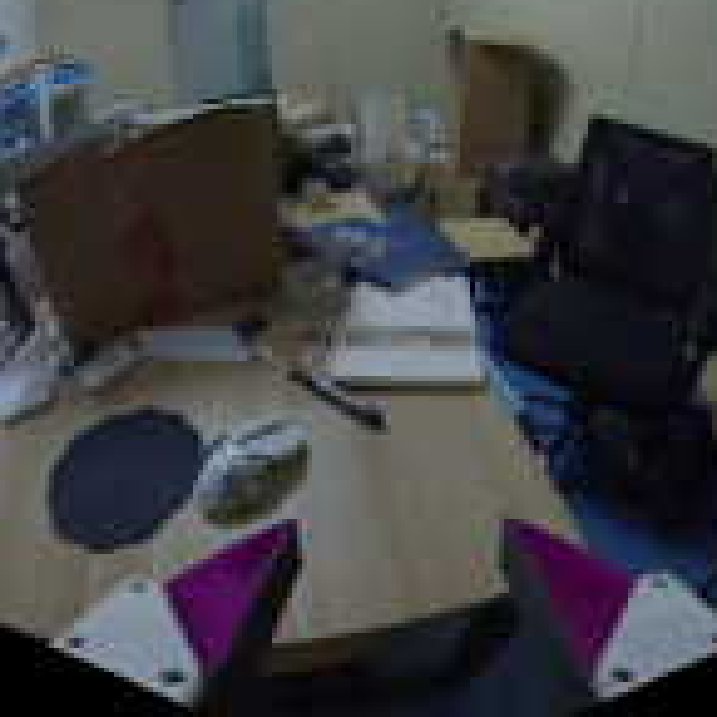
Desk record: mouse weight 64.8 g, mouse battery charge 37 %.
Please estimate how far the black office chair near (620, 279) lies from point (600, 299). Measure in centimetres. Tell me briefly.
Estimated: 11.4 centimetres.

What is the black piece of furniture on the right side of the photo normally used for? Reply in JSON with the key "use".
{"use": "sitting on"}

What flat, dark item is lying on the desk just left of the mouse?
A dark, roundish mat with a wavy edge

Could you estimate how far the wooden table near (383, 477) is from the camera (centimetres)? Tell me briefly.
Estimated at 40.0 centimetres.

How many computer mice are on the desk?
There is one computer mouse on the desk.

Let me know the depth of point (600, 299). Measure in centimetres. Tell me briefly.
114.5 centimetres or so.

I'm trying to tell which is farther from the camera, the black office chair near (620, 279) or the small grey mouse near (259, 457). Tell me briefly.
The black office chair is further.

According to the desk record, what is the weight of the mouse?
The mouse weighs 64.8 g.

